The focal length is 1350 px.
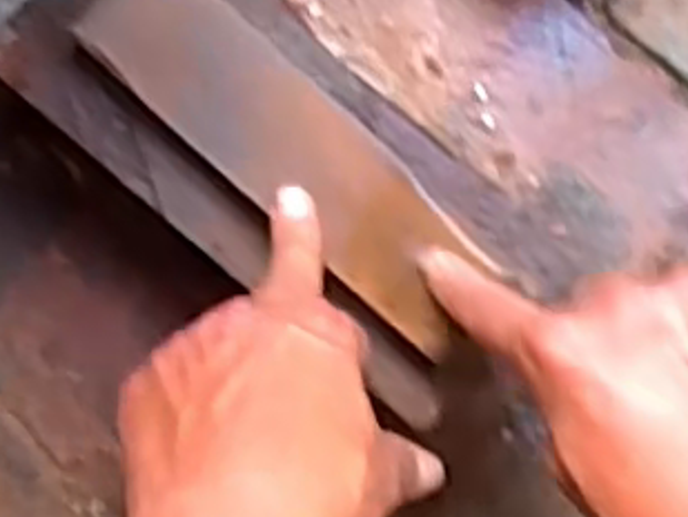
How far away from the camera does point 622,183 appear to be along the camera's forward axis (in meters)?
0.653

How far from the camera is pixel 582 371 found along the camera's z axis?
42.2cm

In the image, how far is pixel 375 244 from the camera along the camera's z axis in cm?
52.9

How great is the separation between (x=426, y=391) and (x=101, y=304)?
0.181m

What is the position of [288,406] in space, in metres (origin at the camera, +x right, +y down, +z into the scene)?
(-0.017, 0.044, 0.404)

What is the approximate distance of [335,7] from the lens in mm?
671

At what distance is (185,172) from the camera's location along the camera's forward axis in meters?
0.551

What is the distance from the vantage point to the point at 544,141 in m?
0.654

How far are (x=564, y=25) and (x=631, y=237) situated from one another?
108mm

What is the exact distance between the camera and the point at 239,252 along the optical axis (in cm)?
56.1

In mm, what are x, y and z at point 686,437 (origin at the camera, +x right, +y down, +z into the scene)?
(103, 54, 404)

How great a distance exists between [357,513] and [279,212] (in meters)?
0.170

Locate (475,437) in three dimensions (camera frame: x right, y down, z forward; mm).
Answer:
(62, 84, 630)

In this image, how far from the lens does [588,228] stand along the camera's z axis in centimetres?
64.7

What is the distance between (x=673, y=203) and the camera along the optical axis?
65.2 centimetres
